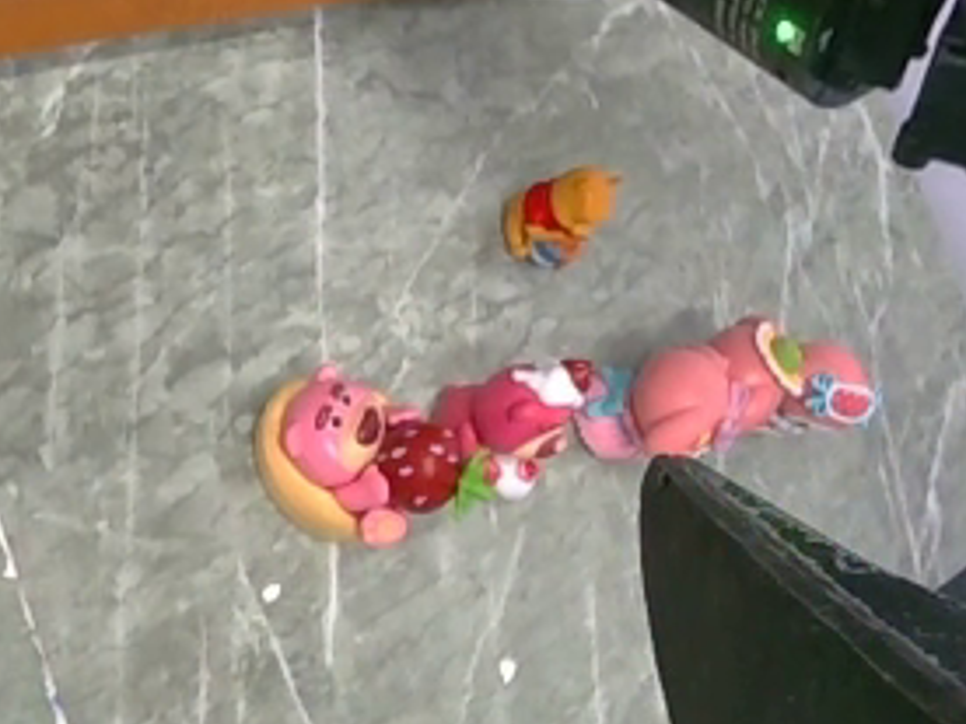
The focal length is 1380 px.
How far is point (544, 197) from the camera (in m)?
0.549
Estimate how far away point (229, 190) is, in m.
0.490
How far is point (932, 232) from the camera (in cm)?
77.5
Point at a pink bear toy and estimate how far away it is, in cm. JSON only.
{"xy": [694, 400], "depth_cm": 53.0}
